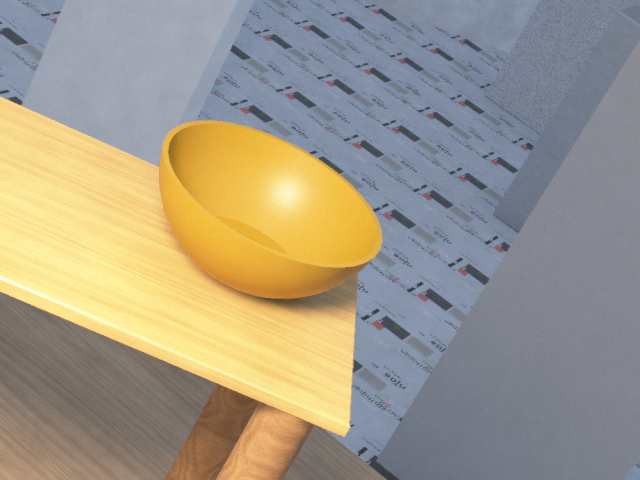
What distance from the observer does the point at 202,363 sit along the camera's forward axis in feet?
2.331

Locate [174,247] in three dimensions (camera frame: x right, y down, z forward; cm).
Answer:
(-7.3, 0.4, 78.2)

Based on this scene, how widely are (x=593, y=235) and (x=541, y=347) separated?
0.185 m

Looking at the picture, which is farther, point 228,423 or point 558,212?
point 558,212

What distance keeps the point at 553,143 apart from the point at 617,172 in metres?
1.140

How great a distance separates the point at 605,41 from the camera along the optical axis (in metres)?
3.102

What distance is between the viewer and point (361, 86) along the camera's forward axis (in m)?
3.567

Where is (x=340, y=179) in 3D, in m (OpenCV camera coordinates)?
(0.011, -0.032, 0.823)

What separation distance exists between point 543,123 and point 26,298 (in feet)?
10.525

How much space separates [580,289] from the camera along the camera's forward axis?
2.138m

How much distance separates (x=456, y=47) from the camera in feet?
13.395

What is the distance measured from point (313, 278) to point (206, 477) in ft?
0.700

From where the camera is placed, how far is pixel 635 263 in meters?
2.091

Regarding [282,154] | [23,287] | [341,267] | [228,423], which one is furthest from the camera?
[228,423]

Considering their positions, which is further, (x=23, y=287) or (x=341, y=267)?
(x=341, y=267)

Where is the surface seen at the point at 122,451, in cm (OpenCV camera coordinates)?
(-13.3, 14.2, 104.5)

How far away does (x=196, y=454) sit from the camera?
90.0 centimetres

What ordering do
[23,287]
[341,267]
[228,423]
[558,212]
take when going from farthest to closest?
[558,212], [228,423], [341,267], [23,287]

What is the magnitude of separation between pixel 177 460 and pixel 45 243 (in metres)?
0.227

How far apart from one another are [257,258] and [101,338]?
1.431 ft

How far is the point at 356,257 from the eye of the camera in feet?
2.598

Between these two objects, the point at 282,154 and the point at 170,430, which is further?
the point at 170,430

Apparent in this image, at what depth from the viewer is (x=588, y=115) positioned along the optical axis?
315.5cm
